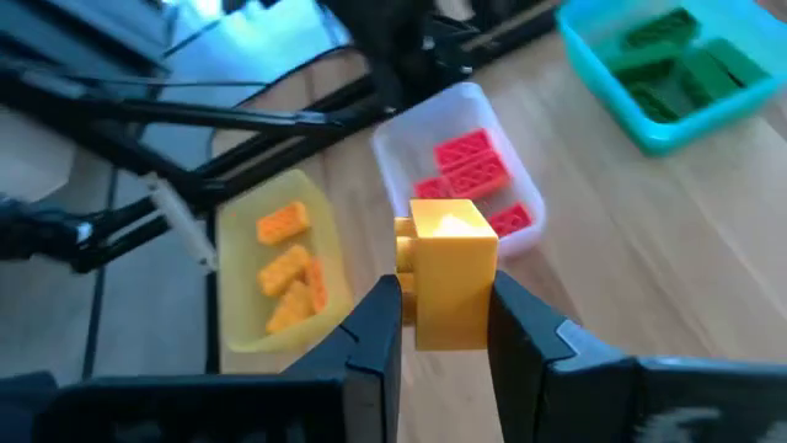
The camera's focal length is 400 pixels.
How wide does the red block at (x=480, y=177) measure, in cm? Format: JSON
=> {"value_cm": 4.1}
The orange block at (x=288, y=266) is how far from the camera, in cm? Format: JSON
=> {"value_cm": 47.3}
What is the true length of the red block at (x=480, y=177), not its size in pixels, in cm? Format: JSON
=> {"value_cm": 6.1}
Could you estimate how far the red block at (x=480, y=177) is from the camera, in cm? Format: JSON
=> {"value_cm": 42.3}
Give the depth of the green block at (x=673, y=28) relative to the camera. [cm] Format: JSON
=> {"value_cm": 40.1}
